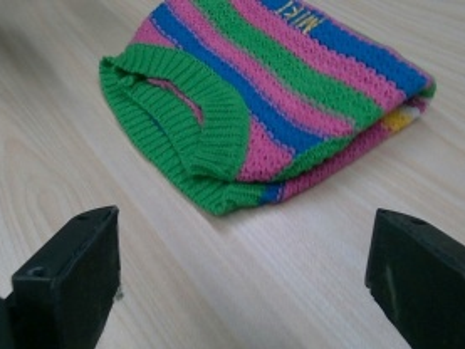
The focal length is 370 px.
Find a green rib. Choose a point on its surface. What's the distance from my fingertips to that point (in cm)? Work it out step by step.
Where the fingertips would meet: pixel (236, 222), depth ≈ 11.2 cm
Green rib: pixel (323, 89), depth ≈ 18.1 cm
Ahead = object depth - fingertip depth = 18.1 - 11.2 = 6.9 cm
Right of the fingertips ≈ 4.8 cm
Down from the fingertips ≈ -6.2 cm
Total distance = sqrt(ahead^2 + right^2 + down^2) = sqrt(6.9^2 + 4.8^2 + (-6.2)^2) = 10.4 cm
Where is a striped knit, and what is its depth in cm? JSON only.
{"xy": [256, 96], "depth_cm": 19.2}
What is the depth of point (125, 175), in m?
0.193
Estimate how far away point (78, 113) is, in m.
0.225
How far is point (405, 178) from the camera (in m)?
0.173
